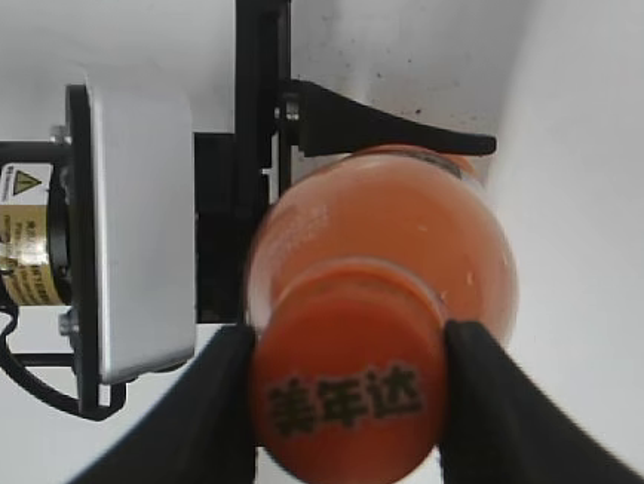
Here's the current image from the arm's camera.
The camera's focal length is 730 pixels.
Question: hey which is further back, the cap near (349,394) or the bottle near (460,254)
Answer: bottle

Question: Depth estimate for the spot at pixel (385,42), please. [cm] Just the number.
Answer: 31.7

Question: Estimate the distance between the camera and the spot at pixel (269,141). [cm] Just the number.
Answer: 22.5

